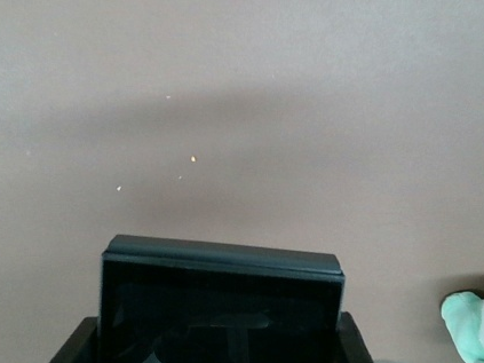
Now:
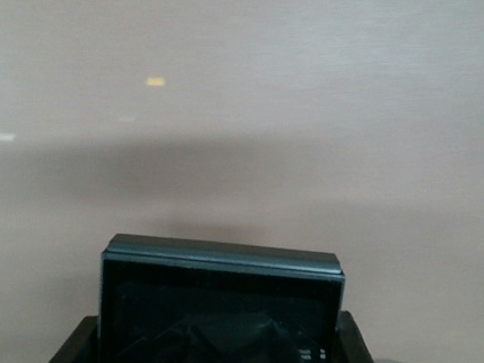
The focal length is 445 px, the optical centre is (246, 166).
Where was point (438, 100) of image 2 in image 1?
[343, 162]
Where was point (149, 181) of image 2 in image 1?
[199, 206]
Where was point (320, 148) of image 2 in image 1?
[285, 188]
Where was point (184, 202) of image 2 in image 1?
[218, 216]
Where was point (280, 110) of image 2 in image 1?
[263, 170]
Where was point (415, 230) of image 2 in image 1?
[336, 227]
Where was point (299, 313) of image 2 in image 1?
moved
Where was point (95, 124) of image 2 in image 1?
[171, 179]
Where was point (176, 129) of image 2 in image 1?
[212, 181]
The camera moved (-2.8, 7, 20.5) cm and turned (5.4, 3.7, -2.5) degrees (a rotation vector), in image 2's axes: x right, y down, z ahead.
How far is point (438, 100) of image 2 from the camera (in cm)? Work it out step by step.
Match in image 1: (343, 162)
Lens distortion: small
Without the rotation = (343, 162) rotated by (-5.4, -3.7, 2.5) degrees = (313, 207)
Parallax in x = 313 − 438 = -125 px
Pixels from centre = 313 − 246 = 67 px
Depth = (focal length × move right − pixels from centre × move ahead) / parallax = (445 × (-2.8) − 67 × 20.5) / (-125) = (-1246 − 1373.5) / (-125) = -2619.5 / (-125) = 21.0 cm
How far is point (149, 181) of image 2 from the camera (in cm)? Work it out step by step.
Match in image 1: (199, 206)
Lens distortion: small
Without the rotation = (199, 206) rotated by (-5.4, -3.7, 2.5) degrees = (166, 247)
Parallax in y = 247 − 181 = 66 px
Pixels from centre = 247 − 166 = 81 px
Depth = (focal length × move down − pixels from centre × move ahead) / parallax = (445 × 7 − 81 × 20.5) / 66 = (3115 − 1660.5) / 66 = 1454.5 / 66 = 22.0 cm
